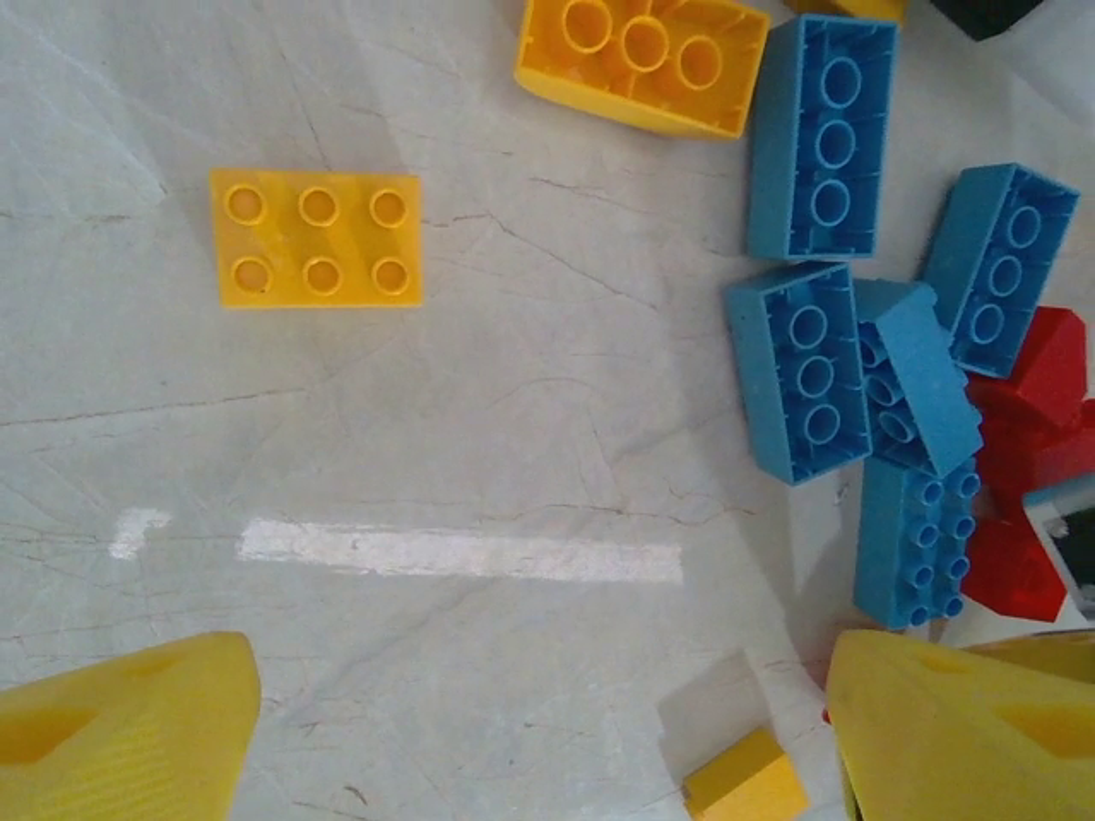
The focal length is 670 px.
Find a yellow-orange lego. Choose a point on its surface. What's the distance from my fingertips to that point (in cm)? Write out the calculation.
Where the fingertips would meet: at (543, 666), depth: about 9.3 cm
Yellow-orange lego: at (305, 240), depth: about 15.8 cm
Ahead = object depth - fingertip depth = 15.8 - 9.3 = 6.5 cm
Right of the fingertips: about -5.6 cm
Down from the fingertips: about -7.6 cm
Straight-line distance = sqrt(ahead^2 + right^2 + down^2) = sqrt(6.5^2 + (-5.6)^2 + (-7.6)^2) = 11.5 cm
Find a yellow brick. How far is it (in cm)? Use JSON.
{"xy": [750, 782], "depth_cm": 25.0}
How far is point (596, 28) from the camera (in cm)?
16.6
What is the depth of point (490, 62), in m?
0.18
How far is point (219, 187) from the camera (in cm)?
15.0
